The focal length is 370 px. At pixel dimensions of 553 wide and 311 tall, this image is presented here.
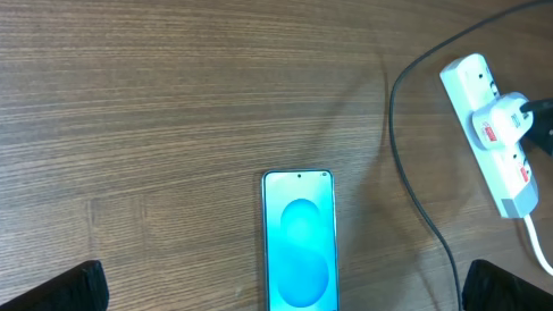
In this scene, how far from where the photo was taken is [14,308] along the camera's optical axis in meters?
0.07

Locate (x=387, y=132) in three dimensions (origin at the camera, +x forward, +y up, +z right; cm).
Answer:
(39.1, 2.5, 11.9)

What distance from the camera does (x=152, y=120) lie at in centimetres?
29.5

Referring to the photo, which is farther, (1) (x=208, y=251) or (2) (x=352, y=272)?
(2) (x=352, y=272)

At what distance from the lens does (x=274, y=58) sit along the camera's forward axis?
13.52 inches

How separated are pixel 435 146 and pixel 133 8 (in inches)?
13.38

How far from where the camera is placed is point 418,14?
42.5 centimetres

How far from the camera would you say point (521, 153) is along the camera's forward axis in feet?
1.46

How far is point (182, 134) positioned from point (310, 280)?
0.17 m

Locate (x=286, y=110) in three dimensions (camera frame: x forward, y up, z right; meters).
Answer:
(0.344, 0.042, 0.010)

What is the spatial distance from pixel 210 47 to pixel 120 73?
0.253 ft

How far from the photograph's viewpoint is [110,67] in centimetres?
28.6

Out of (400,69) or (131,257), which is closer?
(131,257)

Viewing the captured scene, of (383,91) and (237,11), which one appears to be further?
(383,91)

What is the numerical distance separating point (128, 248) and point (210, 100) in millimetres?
134

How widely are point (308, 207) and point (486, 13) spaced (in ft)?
1.23

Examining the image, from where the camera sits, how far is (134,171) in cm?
28.6

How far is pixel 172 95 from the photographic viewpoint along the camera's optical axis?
0.30 meters

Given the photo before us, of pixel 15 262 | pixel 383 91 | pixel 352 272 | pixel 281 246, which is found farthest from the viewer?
pixel 383 91

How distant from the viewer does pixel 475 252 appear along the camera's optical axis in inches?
16.94

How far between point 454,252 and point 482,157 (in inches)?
4.68

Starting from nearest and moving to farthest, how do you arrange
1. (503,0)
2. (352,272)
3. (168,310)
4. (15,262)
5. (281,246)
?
(15,262) → (168,310) → (281,246) → (352,272) → (503,0)

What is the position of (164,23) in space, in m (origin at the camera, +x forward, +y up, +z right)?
(0.305, 0.110, -0.093)
